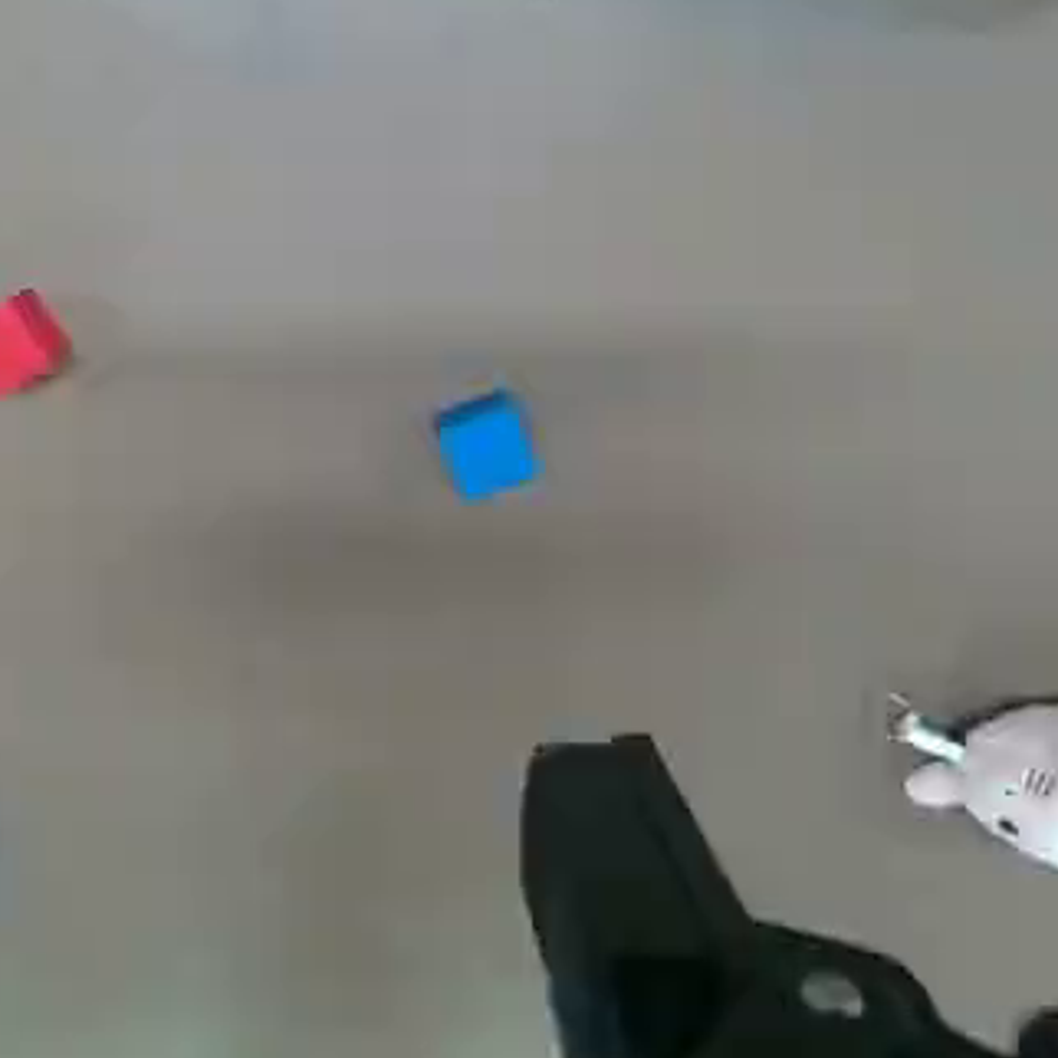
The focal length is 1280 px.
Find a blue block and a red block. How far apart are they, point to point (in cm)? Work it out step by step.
Blue block: pixel (484, 438), depth ≈ 56.0 cm
Red block: pixel (18, 346), depth ≈ 56.1 cm
Gap across the image ≈ 20.9 cm
Depth gap = 56.1 − 56.0 = 0.1 cm
Total distance = √(gap across the image² + depth gap²) = √(20.9² + 0.1²) = 20.9 cm
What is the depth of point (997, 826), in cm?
58.3
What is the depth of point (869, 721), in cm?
61.5
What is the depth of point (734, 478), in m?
0.59
